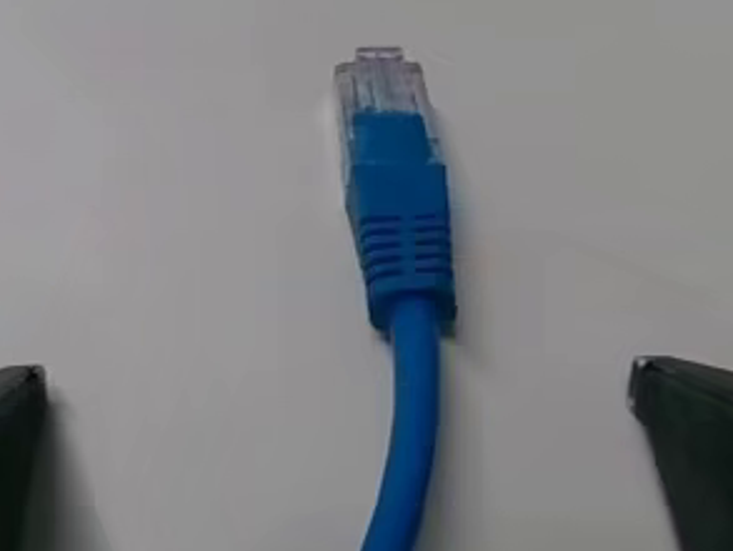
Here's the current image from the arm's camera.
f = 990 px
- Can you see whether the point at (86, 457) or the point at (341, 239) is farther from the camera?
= point at (341, 239)
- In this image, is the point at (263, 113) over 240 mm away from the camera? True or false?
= false
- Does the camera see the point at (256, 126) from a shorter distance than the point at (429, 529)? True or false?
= false
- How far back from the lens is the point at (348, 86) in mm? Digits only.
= 133
